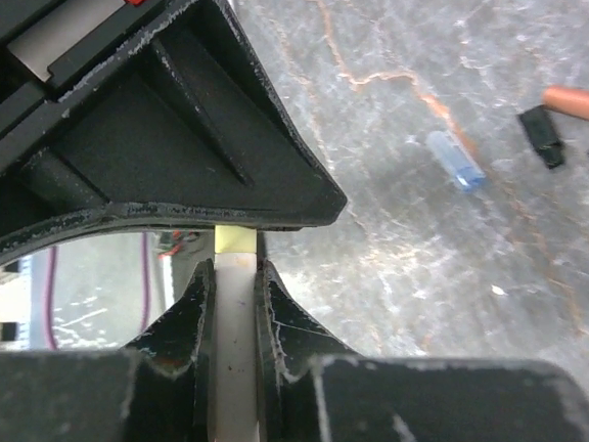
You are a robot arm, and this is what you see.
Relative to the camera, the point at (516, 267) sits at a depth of 10.1 inches.
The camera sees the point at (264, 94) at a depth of 5.0 inches.
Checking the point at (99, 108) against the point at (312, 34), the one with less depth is the point at (99, 108).
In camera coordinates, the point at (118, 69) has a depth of 3.7 inches.
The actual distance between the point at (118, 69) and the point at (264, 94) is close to 1.7 inches.
